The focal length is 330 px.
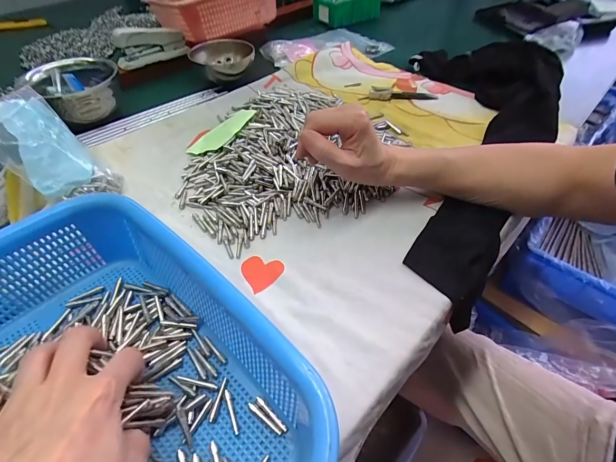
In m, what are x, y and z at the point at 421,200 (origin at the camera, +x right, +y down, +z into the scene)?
(0.126, -0.034, 0.362)

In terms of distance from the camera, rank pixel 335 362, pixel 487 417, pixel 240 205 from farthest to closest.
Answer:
1. pixel 487 417
2. pixel 240 205
3. pixel 335 362

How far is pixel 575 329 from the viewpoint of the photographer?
0.824 metres

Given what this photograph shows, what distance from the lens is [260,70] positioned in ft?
1.907

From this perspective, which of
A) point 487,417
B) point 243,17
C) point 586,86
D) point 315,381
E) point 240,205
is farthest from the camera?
point 586,86

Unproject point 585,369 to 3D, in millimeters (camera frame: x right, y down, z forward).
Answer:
(557, 279, 654)

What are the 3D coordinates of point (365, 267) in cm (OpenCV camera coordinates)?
(5.4, 3.5, 30.8)

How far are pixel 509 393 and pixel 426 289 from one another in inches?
11.89

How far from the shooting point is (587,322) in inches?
30.68

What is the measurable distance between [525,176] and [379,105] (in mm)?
249

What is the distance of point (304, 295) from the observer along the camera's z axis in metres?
0.287

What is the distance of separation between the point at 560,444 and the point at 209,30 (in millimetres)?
791

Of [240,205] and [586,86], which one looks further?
[586,86]

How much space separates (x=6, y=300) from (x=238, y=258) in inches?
7.32

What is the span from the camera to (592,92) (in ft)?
2.249

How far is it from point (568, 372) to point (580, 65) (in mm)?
619

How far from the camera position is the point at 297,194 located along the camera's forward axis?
364 mm

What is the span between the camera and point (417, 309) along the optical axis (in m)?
0.276

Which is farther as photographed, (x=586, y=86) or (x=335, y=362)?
(x=586, y=86)

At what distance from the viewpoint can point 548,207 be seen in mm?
325

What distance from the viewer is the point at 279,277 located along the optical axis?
297 millimetres

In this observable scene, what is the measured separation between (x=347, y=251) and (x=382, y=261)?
3.5 centimetres

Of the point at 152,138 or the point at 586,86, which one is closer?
the point at 152,138
